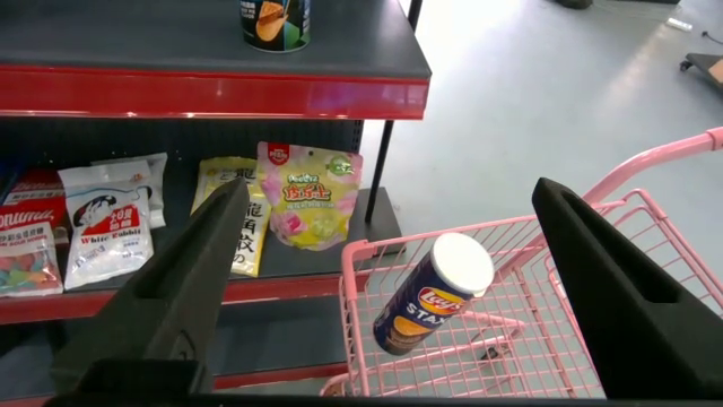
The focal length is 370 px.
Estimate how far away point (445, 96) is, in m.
2.04
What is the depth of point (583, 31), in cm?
280.4
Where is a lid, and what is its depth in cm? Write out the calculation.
Pixel: (460, 256)
Endpoints: (438, 238), (487, 288)
Span in the image = √((487 - 438)² + (288 - 238)²) = 70 px
Actual span ≈ 6.7 cm
Depth = focal length · actual span / span in the image = 370 · 6.7 / 70 = 35.4 cm
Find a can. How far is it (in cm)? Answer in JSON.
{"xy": [450, 277], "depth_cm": 36.1}
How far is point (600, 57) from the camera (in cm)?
256.2
